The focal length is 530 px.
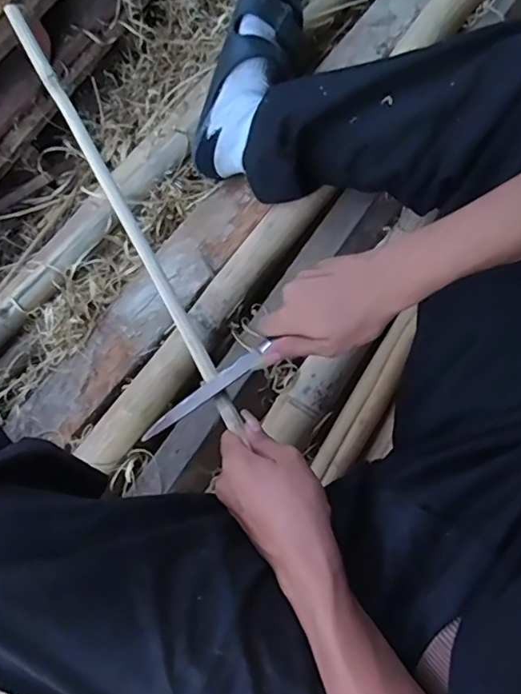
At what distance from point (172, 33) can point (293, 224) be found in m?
0.596

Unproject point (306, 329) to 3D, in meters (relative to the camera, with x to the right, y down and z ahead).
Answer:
(0.038, -0.014, 0.437)

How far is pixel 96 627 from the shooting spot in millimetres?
303

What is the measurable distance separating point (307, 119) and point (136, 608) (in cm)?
46.1

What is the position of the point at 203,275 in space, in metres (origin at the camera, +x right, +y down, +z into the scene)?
(-0.071, -0.090, 0.666)

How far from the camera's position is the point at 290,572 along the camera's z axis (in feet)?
1.190

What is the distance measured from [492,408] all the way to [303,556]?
19.4 centimetres

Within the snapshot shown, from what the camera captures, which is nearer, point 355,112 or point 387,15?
point 355,112

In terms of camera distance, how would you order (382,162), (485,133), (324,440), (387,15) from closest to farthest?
(485,133)
(382,162)
(324,440)
(387,15)

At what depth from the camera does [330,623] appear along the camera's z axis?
1.128 feet

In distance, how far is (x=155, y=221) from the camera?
0.735 m

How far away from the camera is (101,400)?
2.140ft

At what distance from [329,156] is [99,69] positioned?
64.9cm

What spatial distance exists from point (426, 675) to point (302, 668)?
3.31 inches

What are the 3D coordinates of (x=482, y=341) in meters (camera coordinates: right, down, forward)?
(0.178, -0.005, 0.424)

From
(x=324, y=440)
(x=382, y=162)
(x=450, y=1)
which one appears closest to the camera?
(x=382, y=162)

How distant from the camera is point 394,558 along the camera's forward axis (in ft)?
1.244

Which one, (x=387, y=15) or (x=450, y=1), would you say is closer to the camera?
(x=450, y=1)

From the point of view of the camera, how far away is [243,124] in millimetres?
639

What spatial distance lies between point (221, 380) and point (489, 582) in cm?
24.8

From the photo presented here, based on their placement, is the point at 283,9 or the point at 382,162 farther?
the point at 283,9

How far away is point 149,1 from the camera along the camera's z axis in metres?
0.964

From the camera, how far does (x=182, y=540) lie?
359mm
